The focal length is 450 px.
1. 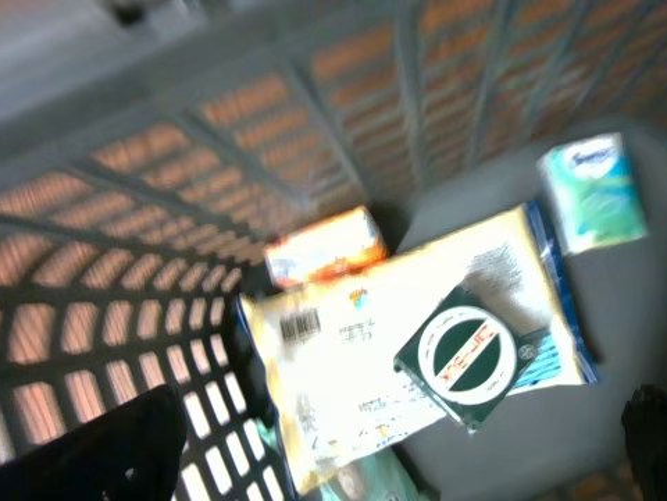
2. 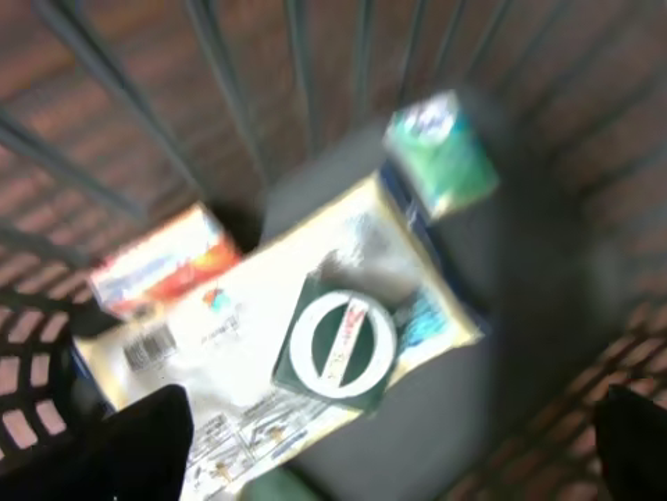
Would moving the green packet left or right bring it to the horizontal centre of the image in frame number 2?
left

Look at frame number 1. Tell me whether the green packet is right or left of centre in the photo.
right

